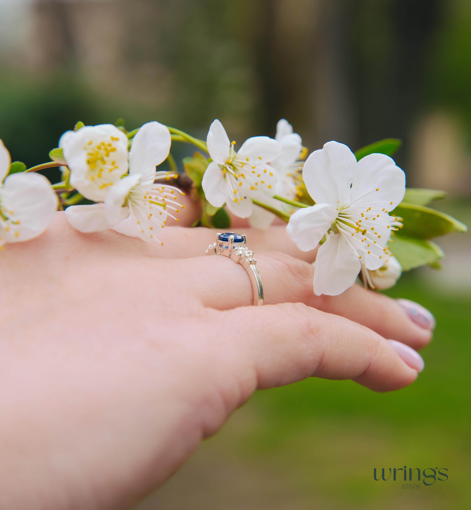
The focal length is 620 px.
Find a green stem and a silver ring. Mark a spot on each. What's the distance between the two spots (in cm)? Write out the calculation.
Green stem: pixel (178, 138), depth: about 16.1 cm
Silver ring: pixel (240, 257), depth: about 15.4 cm
Offset across the image: about 3.5 cm
Depth offset = 16.1 - 15.4 = 0.7 cm
Total distance = sqrt(offset across the image^2 + depth offset^2) = sqrt(3.5^2 + 0.7^2) = 3.6 cm
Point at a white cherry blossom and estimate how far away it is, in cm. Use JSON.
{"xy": [346, 213], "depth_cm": 15.0}
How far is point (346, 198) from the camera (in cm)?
14.8
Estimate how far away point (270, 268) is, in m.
0.156
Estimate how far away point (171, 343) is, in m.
0.128
